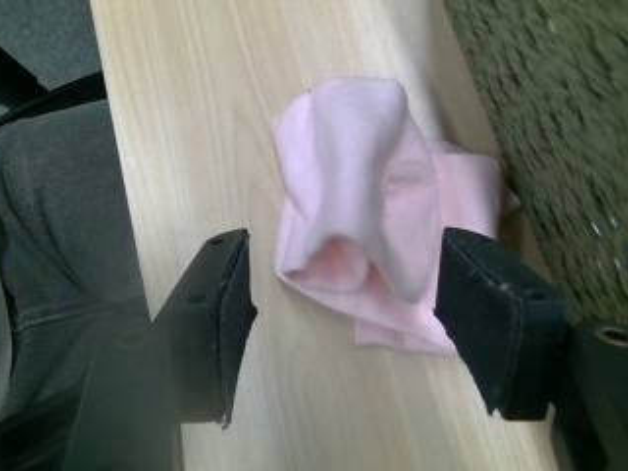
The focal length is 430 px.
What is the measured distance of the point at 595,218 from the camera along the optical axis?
0.421 feet

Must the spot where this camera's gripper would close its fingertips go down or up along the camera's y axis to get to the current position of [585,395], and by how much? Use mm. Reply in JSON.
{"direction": "down", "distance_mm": 17}

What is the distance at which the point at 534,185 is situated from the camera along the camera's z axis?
0.165 metres

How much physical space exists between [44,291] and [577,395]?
348 mm

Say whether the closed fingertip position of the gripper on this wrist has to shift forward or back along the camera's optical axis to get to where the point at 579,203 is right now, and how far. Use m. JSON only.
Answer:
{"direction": "forward", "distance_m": 0.023}

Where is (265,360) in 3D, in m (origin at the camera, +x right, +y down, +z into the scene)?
(-0.023, 0.059, 0.200)

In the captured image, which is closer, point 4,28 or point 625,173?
point 625,173

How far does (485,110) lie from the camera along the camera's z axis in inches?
7.58

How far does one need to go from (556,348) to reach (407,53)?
169mm

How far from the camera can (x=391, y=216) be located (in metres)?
0.177

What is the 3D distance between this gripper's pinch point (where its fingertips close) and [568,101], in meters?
0.081

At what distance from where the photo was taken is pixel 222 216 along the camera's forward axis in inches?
8.41

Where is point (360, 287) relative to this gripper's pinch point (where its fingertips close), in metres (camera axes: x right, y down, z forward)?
(0.012, 0.016, 0.070)

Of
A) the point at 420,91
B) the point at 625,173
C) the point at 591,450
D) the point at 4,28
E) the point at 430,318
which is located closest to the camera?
the point at 591,450

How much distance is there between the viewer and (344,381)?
0.191 metres

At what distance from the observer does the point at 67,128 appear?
0.330 meters

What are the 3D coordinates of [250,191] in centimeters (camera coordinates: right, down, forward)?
(-3.2, -2.2, 21.2)

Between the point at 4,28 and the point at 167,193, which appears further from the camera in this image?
the point at 4,28

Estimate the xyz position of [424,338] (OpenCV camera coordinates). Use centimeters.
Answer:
(4.6, 4.3, 18.0)

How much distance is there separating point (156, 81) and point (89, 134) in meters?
0.126

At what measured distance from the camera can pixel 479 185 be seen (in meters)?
0.177

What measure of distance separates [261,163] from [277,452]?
5.36 inches

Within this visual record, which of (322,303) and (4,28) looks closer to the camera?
(322,303)

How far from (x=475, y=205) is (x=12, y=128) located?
1.182ft

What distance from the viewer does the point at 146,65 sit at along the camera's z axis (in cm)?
23.5

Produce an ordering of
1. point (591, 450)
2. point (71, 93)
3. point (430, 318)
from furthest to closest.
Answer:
point (71, 93) → point (430, 318) → point (591, 450)

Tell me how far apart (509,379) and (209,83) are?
0.204 m
